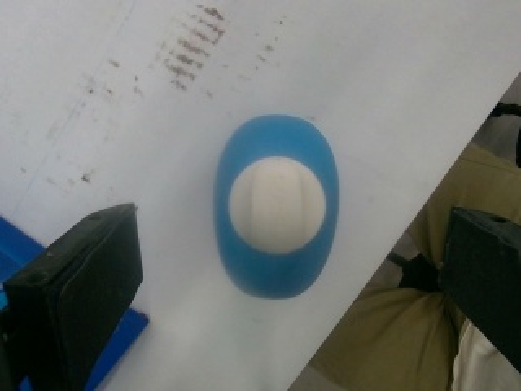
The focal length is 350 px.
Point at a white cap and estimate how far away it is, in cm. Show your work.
Position in the image: (277, 202)
Opposite edges: (276, 157), (276, 253)
Apparent span = 253 - 157 = 96 px
Physical span ≈ 3.2 cm
Distance = focal length × physical span / apparent span = 350 × 3.2 / 96 = 11.7 cm
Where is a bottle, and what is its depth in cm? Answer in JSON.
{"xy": [275, 269], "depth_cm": 13.8}
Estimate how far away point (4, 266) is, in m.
0.27
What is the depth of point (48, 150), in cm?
31.2
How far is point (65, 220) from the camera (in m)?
0.32
